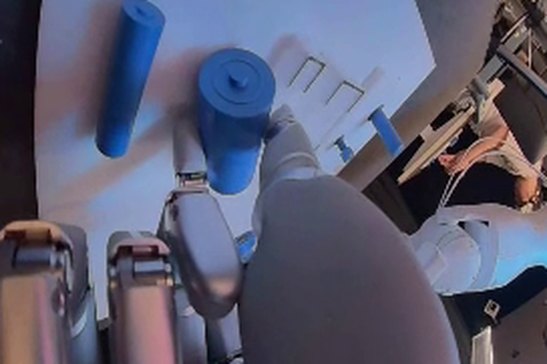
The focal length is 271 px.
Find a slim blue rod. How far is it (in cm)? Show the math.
Pixel: (127, 79)
Edges: (110, 157), (146, 0)
Size in the image = sqrt((146 - 110)^2 + (157 - 0)^2) = 161 px
Physical size: about 5.0 cm
Depth = focal length * physical size / size in the image = 271 * 5.0 / 161 = 8.4 cm
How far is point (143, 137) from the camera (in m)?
0.125
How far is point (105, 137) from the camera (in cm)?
9.4
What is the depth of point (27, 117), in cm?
8.2
